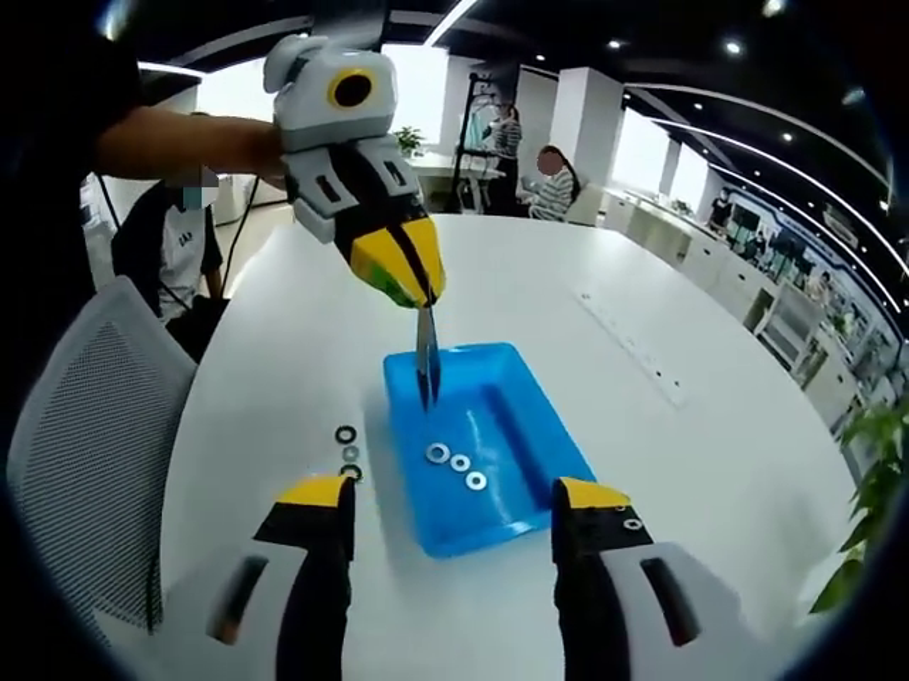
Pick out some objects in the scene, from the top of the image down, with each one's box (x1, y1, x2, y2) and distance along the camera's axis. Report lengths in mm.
1. green potted plant: [393, 126, 425, 157], 2532 mm
2. white power strip: [577, 292, 687, 409], 366 mm
3. blue plastic tray: [383, 343, 595, 558], 283 mm
4. black rubber washer: [335, 426, 356, 445], 243 mm
5. metal washer: [425, 443, 450, 464], 239 mm
6. metal washer: [450, 454, 470, 472], 234 mm
7. metal washer: [466, 471, 487, 491], 222 mm

